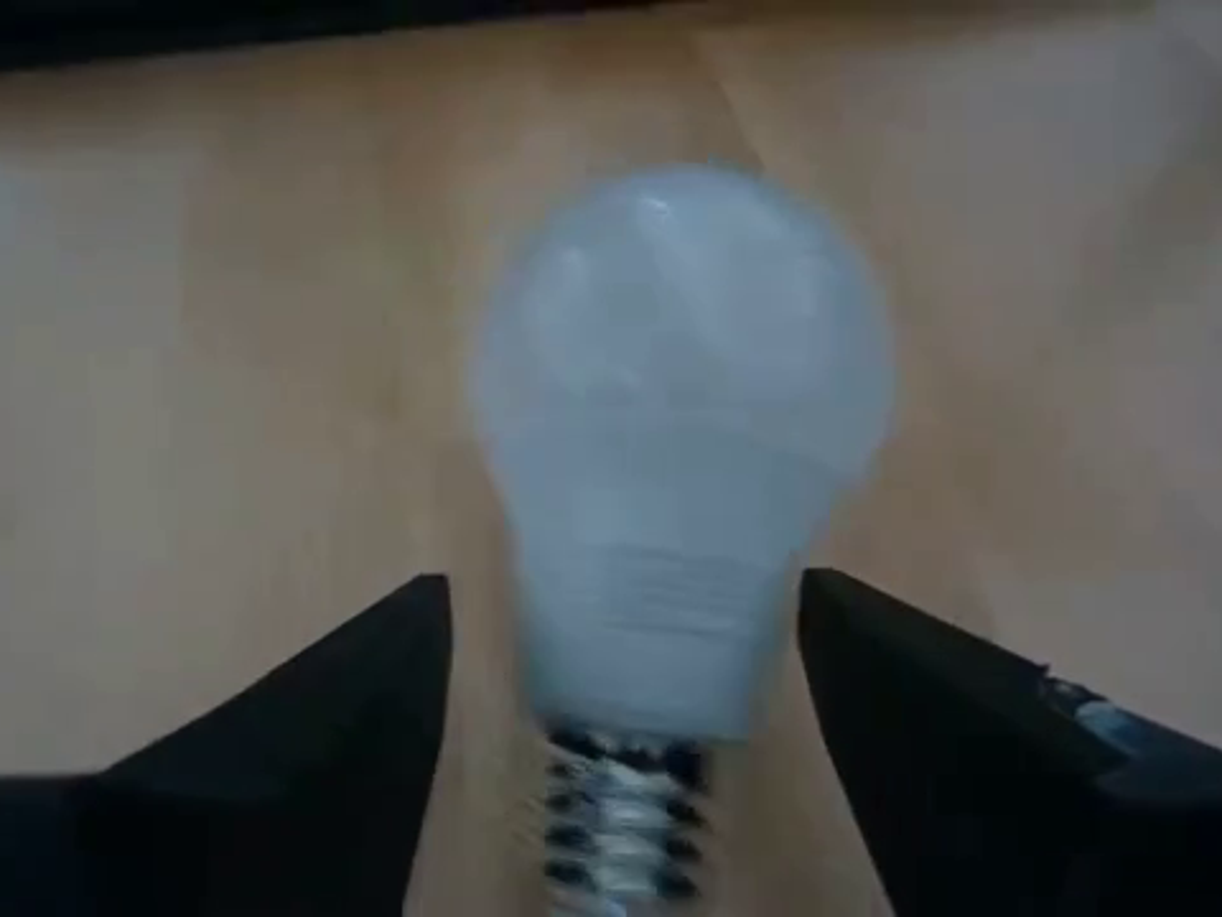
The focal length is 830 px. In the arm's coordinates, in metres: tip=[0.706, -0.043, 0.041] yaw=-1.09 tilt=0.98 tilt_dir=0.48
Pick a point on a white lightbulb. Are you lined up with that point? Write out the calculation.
White lightbulb: at (683, 357)
Where the gripper would land if it went straight down: (626, 609)
Gap right in the picture ≈ 0.007 m
Gap up in the picture ≈ 0.021 m
Picture right, in the arm's axes = (cos(yaw), sin(yaw)) = (cos(-1.09), sin(-1.09)) = (0.462, -0.887)
Picture up, in the arm's axes = (-sin(yaw), cos(yaw)) = (0.887, 0.462)
Move = gap right × picture right + gap up × picture up = 0.007 × (0.462, -0.887) + 0.021 × (0.887, 0.462) = (0.022, 0.003) m
Goal = tip + move = (0.706, -0.043) + (0.022, 0.003) = (0.728, -0.040) m
Length of the move = √(0.022² + 0.003²) = 0.022 m
Lined up (within 0.02 m)? 0.022 ≥ 0.02, so no
